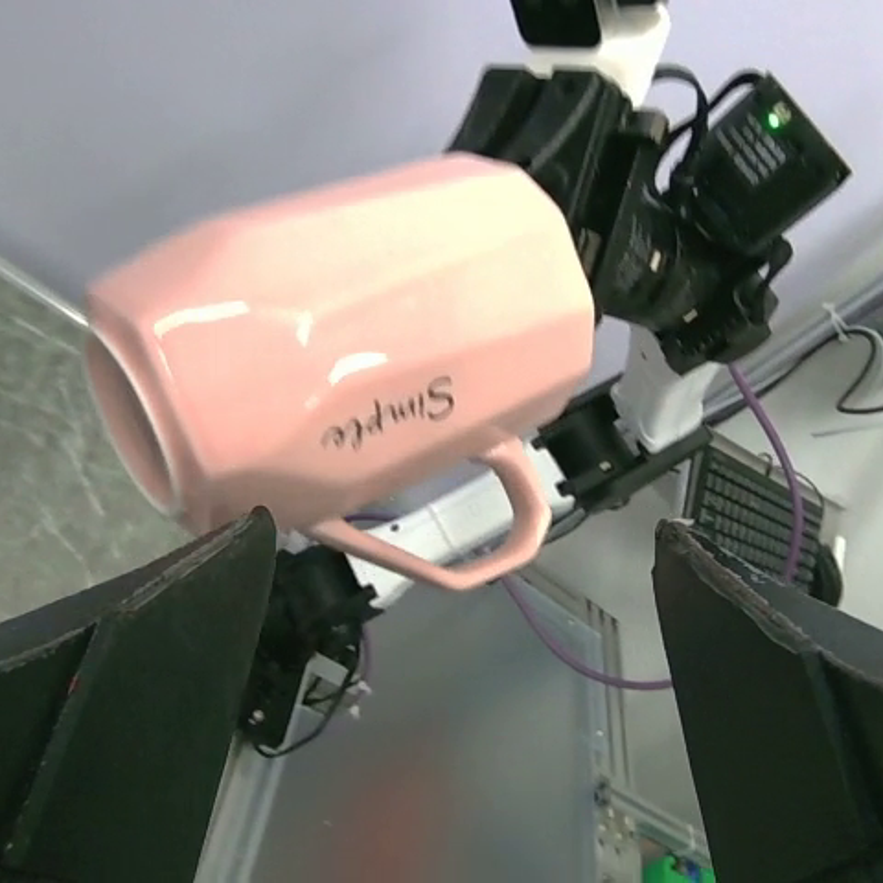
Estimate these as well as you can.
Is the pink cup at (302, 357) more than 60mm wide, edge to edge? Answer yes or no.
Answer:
yes
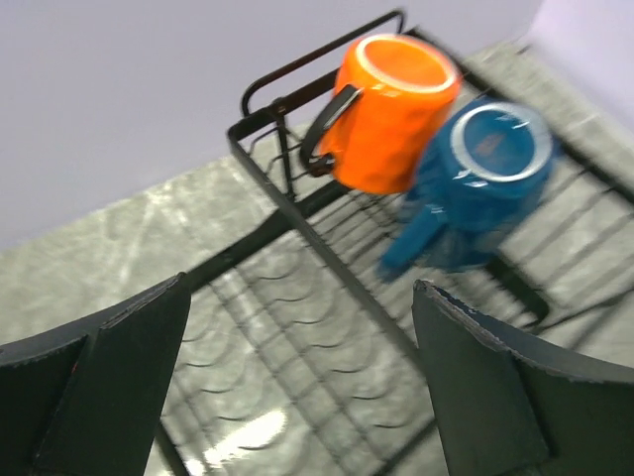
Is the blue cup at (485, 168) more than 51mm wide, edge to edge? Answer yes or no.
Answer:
yes
